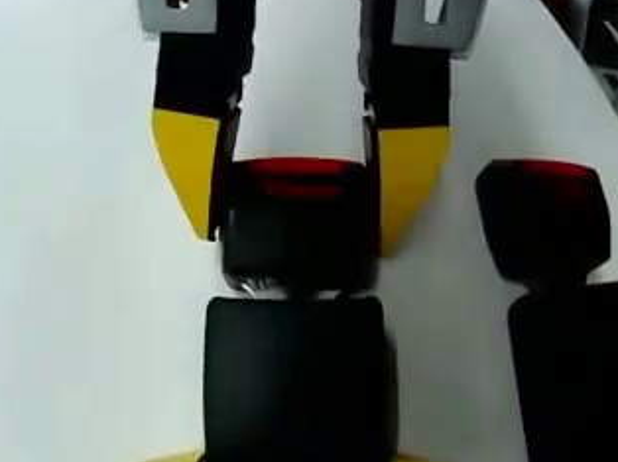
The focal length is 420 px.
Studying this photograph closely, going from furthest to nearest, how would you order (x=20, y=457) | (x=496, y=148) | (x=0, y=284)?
(x=496, y=148) → (x=0, y=284) → (x=20, y=457)

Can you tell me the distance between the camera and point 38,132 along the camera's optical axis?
185 millimetres

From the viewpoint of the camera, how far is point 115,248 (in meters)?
0.156

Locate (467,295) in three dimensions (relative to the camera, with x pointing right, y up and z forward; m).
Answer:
(0.061, -0.024, 0.150)

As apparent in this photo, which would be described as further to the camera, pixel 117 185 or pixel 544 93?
pixel 544 93

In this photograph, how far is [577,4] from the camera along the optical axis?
0.537 meters

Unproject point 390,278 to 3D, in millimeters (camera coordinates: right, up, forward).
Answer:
(31, -17, 153)

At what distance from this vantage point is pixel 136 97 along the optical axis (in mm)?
194

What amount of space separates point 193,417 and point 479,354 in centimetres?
10.5

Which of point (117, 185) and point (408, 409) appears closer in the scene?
point (408, 409)

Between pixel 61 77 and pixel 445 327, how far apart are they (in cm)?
24.3

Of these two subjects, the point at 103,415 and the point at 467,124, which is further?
the point at 467,124

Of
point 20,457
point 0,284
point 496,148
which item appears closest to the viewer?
point 20,457

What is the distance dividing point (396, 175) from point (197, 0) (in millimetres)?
76

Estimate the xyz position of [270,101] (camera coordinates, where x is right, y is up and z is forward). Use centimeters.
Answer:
(-1.8, 6.2, 19.2)

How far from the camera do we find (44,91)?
200mm

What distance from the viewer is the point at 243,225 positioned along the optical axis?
0.130 m

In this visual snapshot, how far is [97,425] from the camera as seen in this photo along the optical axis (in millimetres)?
124

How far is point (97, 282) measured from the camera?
5.87 inches

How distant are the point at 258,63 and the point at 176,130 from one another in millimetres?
109

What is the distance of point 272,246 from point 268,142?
69mm

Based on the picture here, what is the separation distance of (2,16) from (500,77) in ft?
1.267

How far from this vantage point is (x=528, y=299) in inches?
5.11
